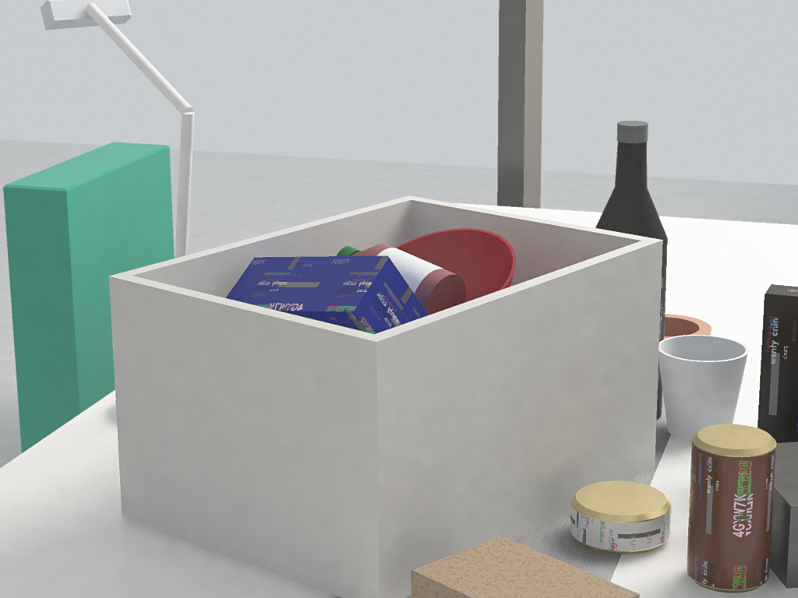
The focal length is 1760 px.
Comparing the can near (731, 508) with the cup near (700, 381), the object at greater depth is the cup.
The spot at pixel (362, 511) lies at roughly 4 ft from the camera.
The distance from the camera to the spot at pixel (220, 574) is 5 ft.
The straight-line distance between the can near (731, 508) and the spot at pixel (362, 511) is 1 ft.
The camera sees the spot at pixel (376, 418) at a depth of 4 ft.
The spot at pixel (325, 271) lies at roughly 5 ft from the camera.
The distance from the spot at pixel (330, 595) to the spot at pixel (325, 271) is 1 ft.
